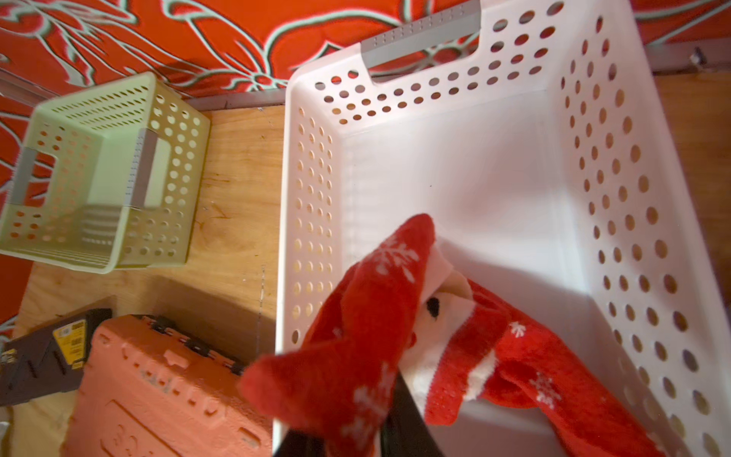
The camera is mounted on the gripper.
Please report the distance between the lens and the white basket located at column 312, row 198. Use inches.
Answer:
about 8.5 in
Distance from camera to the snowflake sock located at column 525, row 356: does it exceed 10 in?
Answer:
no
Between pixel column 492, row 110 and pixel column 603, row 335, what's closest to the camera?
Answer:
pixel column 603, row 335
